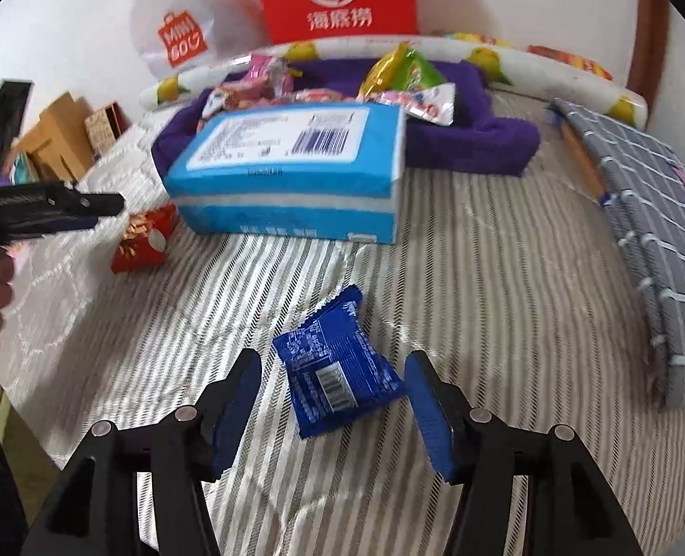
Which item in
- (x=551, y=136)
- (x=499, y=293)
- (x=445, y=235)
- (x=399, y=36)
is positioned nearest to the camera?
(x=499, y=293)

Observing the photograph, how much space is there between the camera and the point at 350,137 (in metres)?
0.160

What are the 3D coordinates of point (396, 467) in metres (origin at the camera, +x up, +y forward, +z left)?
(-0.088, 0.118, -0.026)

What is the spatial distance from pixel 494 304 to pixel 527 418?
0.068 metres

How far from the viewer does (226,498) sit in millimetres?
113

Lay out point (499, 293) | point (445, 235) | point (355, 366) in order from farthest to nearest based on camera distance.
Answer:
point (445, 235), point (499, 293), point (355, 366)

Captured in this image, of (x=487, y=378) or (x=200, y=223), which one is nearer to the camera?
(x=487, y=378)

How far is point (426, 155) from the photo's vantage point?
0.215 metres

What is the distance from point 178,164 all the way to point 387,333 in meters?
0.176

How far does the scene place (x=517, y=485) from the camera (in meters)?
0.102

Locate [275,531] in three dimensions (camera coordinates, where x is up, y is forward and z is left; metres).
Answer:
(-0.122, 0.104, 0.031)

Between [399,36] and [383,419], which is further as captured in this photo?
[399,36]

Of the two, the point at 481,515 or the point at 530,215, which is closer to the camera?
the point at 481,515

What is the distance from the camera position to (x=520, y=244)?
17.8cm

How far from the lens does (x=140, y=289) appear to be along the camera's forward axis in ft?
0.633

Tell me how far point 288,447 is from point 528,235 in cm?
20.0

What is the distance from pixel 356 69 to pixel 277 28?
16.1cm

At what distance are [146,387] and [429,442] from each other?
16.5 centimetres

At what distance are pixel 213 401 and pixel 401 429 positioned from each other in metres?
0.090

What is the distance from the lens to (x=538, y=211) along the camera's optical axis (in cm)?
19.4

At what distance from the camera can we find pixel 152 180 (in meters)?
0.281

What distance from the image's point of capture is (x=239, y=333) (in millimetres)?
165

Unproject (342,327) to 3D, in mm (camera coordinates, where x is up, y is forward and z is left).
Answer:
(-23, 139, 0)
